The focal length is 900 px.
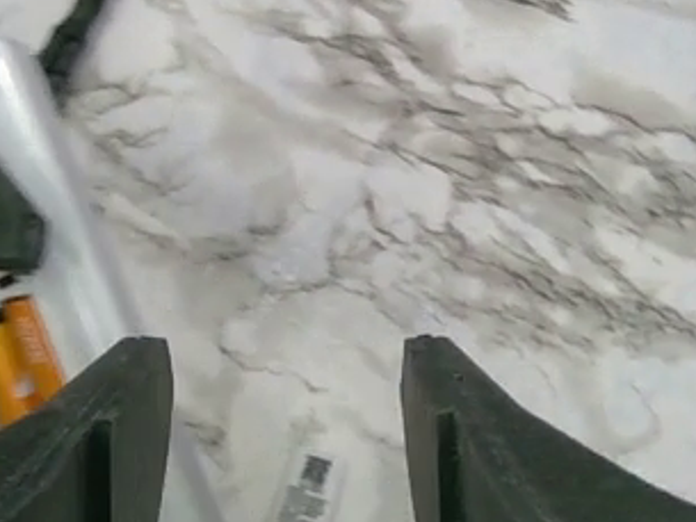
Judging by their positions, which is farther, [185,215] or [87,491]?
[185,215]

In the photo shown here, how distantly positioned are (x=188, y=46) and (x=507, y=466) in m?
0.398

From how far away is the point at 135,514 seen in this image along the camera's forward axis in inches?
4.81

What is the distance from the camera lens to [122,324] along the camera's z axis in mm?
186

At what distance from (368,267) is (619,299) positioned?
0.112 meters

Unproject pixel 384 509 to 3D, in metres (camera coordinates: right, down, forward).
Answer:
(0.015, 0.105, 0.383)

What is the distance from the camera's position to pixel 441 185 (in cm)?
42.1

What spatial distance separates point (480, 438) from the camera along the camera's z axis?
9.7 cm

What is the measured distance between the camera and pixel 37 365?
18.4 centimetres

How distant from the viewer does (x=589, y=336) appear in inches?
15.57

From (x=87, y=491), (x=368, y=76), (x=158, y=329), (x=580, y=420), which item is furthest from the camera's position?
(x=368, y=76)

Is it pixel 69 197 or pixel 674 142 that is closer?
pixel 69 197

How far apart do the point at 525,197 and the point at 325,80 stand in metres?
0.114

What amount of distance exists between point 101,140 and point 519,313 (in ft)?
0.721

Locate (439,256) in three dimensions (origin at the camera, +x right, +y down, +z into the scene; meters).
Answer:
(0.041, -0.002, 0.411)

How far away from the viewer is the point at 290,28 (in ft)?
1.480

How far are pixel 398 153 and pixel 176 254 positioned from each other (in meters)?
0.115

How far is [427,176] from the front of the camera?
0.423 m

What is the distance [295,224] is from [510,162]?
104mm

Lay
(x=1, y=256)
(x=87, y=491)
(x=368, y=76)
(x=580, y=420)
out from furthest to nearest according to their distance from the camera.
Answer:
(x=368, y=76)
(x=580, y=420)
(x=1, y=256)
(x=87, y=491)

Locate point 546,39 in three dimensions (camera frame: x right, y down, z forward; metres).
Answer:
(0.097, -0.108, 0.437)

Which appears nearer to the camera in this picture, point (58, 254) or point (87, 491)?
point (87, 491)

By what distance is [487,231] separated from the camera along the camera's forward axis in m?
0.413
